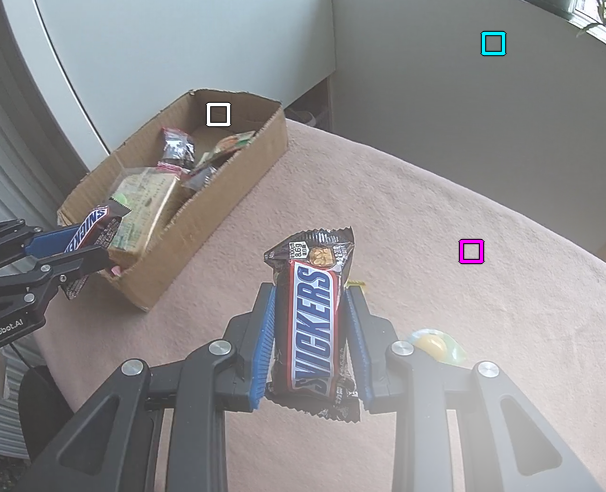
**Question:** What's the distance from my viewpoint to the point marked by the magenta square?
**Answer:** approx. 0.246 m

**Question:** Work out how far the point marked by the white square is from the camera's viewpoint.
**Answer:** approx. 0.366 m

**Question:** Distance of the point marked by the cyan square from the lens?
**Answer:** approx. 0.402 m

